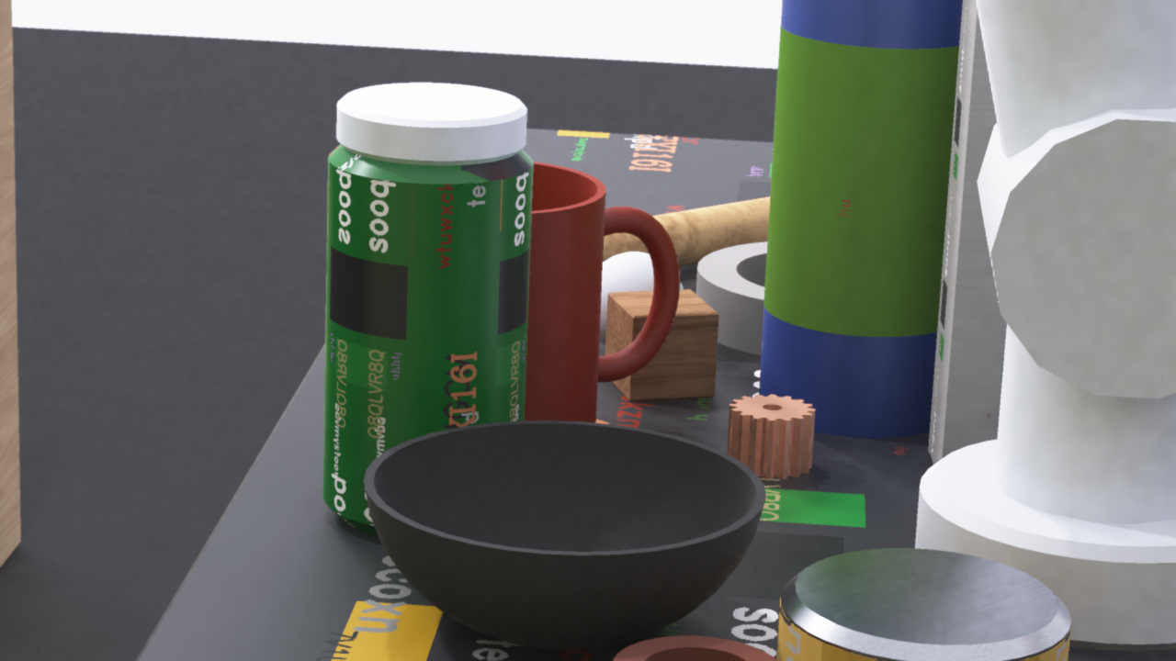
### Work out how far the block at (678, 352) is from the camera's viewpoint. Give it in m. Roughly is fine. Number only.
1.13

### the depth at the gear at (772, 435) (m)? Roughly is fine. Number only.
1.05

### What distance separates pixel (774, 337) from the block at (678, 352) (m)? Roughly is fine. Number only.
0.04

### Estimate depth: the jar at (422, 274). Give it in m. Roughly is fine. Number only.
0.94

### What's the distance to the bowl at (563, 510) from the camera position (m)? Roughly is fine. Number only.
0.96

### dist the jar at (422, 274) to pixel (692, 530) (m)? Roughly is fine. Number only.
0.12

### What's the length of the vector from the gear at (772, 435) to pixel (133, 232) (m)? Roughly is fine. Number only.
3.26

